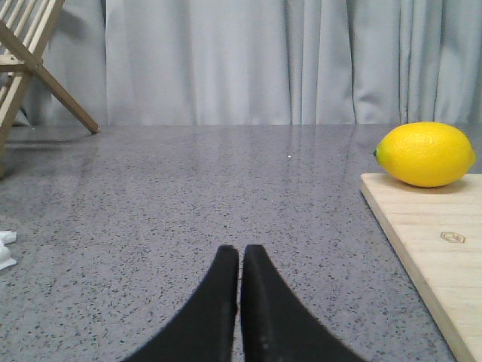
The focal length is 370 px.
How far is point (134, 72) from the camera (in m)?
0.70
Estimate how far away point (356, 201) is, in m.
0.39
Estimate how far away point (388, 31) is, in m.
0.65
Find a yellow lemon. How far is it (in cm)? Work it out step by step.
Pixel: (425, 154)
Opposite edges: (425, 121), (425, 187)
Size in the image = 187 - 121 = 66 px
True size ≈ 6.4 cm
Depth = focal length · true size / size in the image = 370 · 6.4 / 66 = 35.9 cm
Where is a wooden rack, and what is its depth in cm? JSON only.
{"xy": [25, 61], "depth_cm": 49.5}
